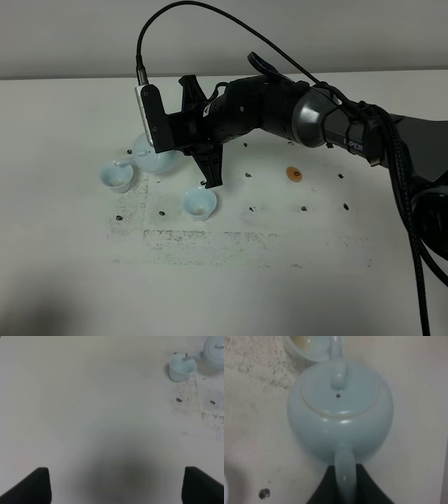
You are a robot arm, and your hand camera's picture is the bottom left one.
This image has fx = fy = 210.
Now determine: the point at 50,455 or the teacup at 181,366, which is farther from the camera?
the teacup at 181,366
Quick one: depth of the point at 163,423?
41.8 centimeters
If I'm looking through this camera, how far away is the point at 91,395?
43.9 centimeters
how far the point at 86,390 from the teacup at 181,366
21.8 centimeters
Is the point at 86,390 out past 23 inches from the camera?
no
